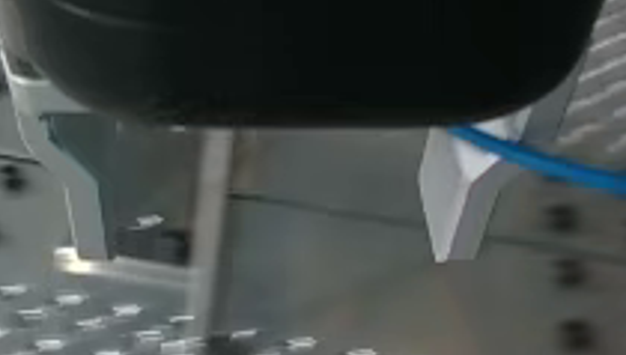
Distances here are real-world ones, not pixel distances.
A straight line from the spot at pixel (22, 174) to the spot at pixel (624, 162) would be 9.9 inches long.
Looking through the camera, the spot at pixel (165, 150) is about 14.2 inches away.
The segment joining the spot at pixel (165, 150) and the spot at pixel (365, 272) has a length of 3.7 inches.
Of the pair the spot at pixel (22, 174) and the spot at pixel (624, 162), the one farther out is the spot at pixel (624, 162).
